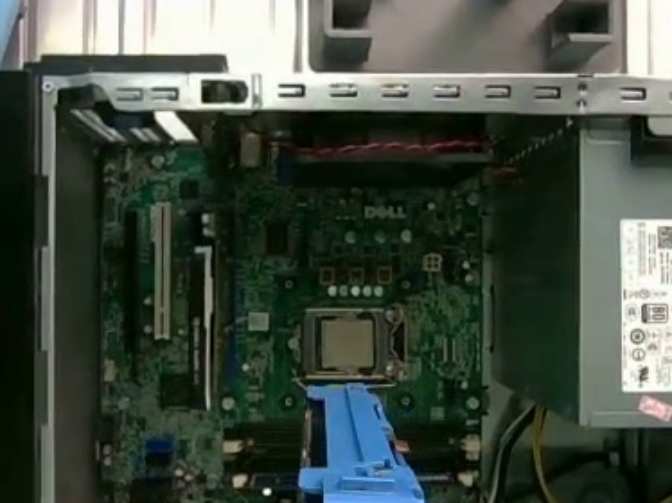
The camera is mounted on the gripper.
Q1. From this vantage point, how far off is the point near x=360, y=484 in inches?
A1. 6

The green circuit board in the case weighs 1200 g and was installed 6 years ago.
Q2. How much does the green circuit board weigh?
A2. The green circuit board weighs 1200 g.

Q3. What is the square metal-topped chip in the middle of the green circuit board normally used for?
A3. Running the computer's programs and calculations

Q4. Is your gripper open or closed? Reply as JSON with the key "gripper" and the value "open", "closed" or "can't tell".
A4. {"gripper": "can't tell"}

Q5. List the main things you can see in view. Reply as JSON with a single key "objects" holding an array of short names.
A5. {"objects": ["computer case", "green motherboard", "processor in its socket", "memory slots", "expansion slots", "power supply", "blue plastic part", "red wires", "black and yellow cables"]}

